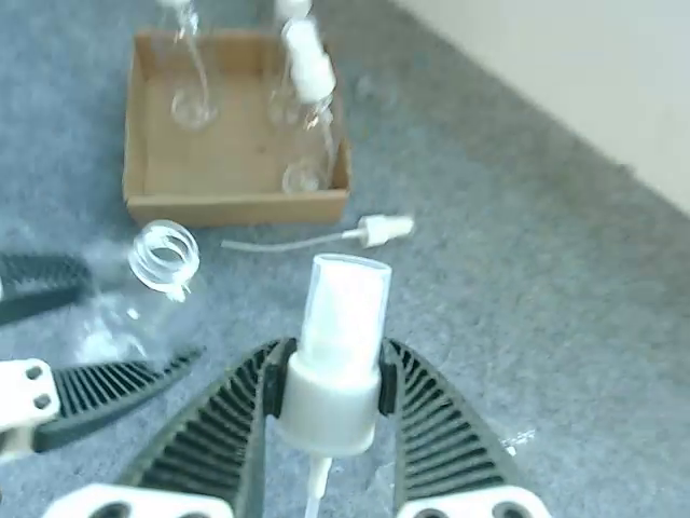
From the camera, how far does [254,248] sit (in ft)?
1.204

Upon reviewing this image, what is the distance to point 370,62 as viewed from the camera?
451mm

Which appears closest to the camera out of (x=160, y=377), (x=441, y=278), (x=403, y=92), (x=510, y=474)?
(x=510, y=474)

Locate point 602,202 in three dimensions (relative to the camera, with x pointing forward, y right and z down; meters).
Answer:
(0.436, 0.218, -0.051)

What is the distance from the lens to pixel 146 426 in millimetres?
311

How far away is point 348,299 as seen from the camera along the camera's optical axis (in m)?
0.109

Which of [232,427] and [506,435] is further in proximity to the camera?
[506,435]

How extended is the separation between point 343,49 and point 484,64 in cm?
13.7

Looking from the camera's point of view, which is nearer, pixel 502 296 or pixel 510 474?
pixel 510 474

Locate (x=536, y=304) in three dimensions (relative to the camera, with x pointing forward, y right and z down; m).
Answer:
(0.389, 0.142, 0.036)

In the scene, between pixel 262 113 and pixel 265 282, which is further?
pixel 262 113

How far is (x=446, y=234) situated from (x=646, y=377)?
0.190m

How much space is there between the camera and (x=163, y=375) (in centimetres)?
20.2

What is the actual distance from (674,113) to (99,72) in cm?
46.1

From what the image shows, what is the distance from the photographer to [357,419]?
0.109m

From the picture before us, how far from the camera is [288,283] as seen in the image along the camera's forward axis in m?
0.362

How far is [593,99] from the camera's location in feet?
1.382

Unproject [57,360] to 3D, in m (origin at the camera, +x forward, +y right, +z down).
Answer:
(0.316, -0.194, 0.066)

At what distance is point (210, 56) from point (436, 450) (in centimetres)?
38.5

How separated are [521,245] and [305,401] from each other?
1.101 feet

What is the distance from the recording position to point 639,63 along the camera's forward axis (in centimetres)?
37.0

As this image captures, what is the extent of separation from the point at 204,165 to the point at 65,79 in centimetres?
13.4

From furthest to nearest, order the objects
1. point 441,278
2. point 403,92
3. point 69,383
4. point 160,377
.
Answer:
point 403,92 > point 441,278 > point 160,377 > point 69,383
